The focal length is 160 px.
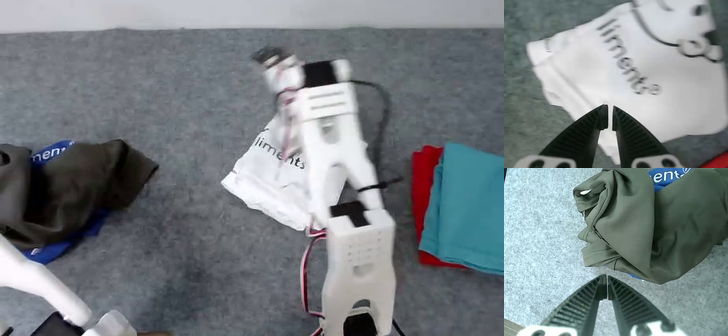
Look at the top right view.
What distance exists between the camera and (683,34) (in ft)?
0.528

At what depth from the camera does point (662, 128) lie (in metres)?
0.204

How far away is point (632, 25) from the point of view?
157 mm

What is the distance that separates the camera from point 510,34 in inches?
6.31

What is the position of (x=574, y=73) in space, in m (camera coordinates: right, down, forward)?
(-0.050, -0.012, 0.176)

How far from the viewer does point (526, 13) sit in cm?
15.3

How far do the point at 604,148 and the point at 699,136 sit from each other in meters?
0.129

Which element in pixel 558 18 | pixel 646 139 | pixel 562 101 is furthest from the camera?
pixel 562 101

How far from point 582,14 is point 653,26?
0.230 feet

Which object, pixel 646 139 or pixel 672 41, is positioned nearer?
pixel 646 139

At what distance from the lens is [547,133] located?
8.25 inches

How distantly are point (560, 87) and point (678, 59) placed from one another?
136 mm

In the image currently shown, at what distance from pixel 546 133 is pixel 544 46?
115mm

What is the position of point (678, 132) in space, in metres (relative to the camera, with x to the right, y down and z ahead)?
(0.077, 0.062, 0.206)

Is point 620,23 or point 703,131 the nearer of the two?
point 620,23

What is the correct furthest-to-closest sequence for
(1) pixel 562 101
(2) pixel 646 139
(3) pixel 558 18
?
(1) pixel 562 101, (3) pixel 558 18, (2) pixel 646 139

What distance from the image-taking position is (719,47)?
16.6 centimetres

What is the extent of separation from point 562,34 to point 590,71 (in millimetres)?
47

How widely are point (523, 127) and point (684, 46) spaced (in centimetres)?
21.8

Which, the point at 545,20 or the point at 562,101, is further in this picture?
the point at 562,101

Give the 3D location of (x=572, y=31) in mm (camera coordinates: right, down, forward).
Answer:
(-47, -52, 159)

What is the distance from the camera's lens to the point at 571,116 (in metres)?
0.198

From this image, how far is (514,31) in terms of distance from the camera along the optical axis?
0.521 ft
